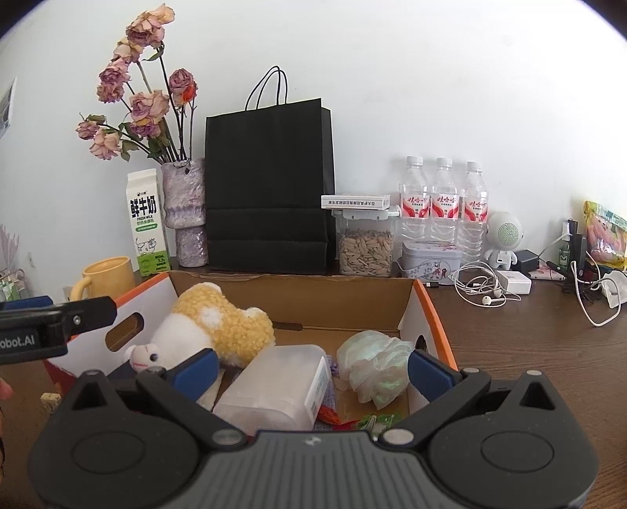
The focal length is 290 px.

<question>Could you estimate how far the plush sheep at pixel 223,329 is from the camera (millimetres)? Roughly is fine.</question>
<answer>Seen from the camera, the plush sheep at pixel 223,329 lies at a depth of 237 millimeters.</answer>
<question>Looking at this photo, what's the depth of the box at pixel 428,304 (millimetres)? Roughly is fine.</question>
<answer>The z-distance from the camera to the box at pixel 428,304 is 252 millimeters.</answer>
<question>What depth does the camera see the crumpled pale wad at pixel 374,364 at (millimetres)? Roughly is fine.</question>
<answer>The distance from the camera to the crumpled pale wad at pixel 374,364 is 204 millimeters.</answer>
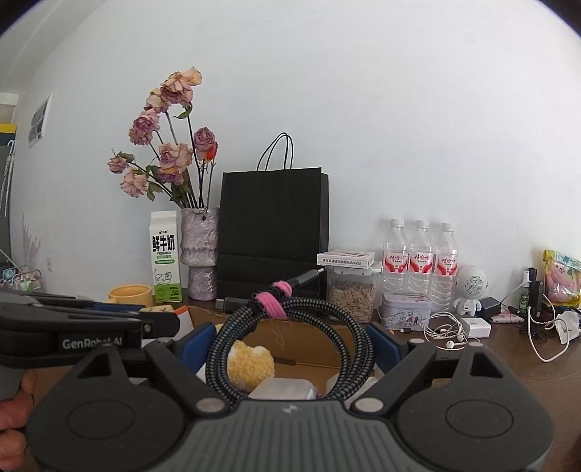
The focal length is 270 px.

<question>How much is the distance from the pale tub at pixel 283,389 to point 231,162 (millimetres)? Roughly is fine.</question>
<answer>The Euclidean distance from the pale tub at pixel 283,389 to point 231,162 measures 637 millimeters.</answer>
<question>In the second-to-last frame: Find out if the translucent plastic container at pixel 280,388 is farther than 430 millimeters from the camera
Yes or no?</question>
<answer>No</answer>
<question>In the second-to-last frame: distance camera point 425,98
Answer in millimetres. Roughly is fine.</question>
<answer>The estimated depth of point 425,98 from the camera is 484 millimeters.</answer>
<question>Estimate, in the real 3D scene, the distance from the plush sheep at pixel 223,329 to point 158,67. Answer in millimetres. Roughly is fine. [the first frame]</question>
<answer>Between the plush sheep at pixel 223,329 and point 158,67, the distance is 795 millimeters.</answer>
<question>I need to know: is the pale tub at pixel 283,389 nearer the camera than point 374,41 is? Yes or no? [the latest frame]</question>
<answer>Yes</answer>
